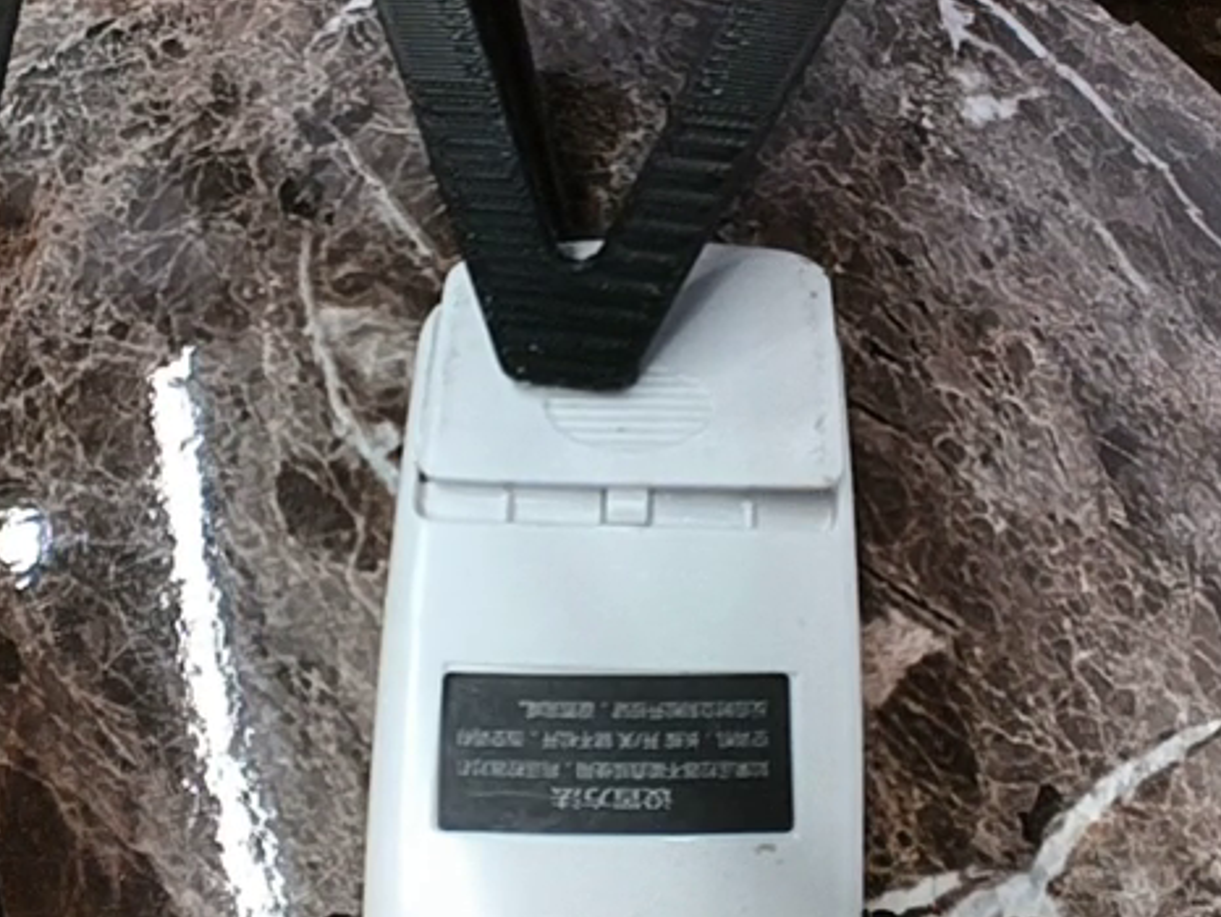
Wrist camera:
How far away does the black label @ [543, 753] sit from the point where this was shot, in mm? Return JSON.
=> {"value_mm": 90}
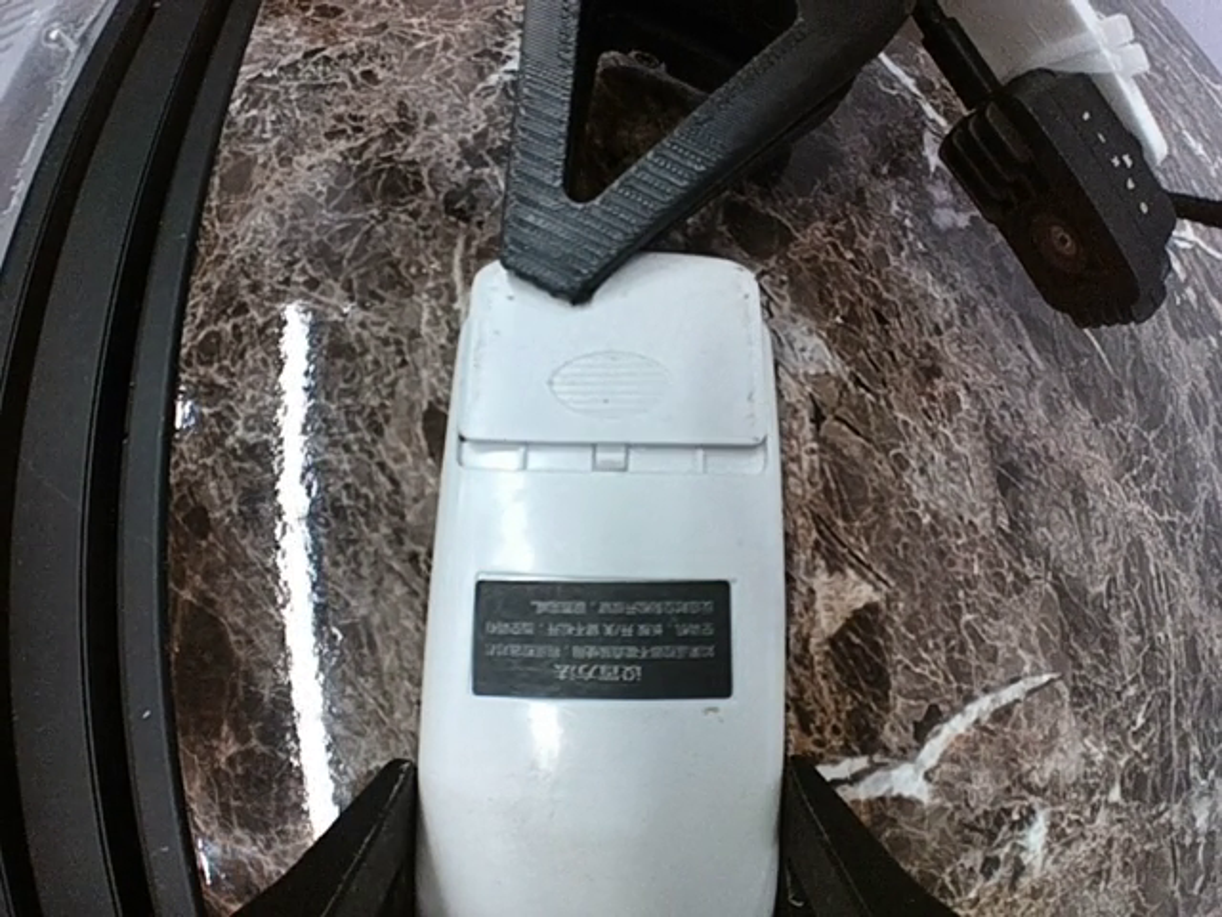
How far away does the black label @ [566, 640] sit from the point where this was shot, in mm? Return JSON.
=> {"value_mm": 89}
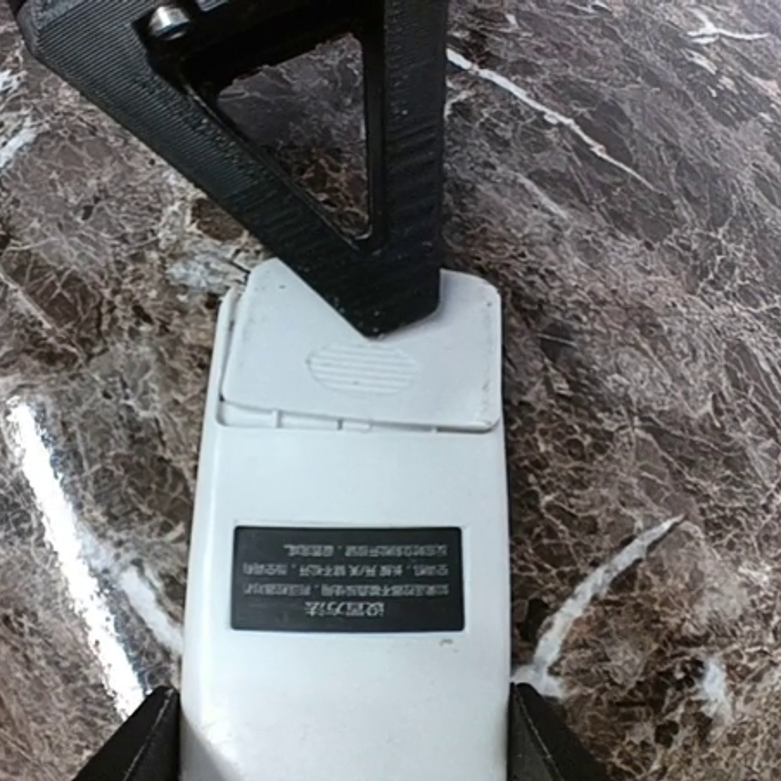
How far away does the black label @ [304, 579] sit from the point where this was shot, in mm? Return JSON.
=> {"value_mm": 90}
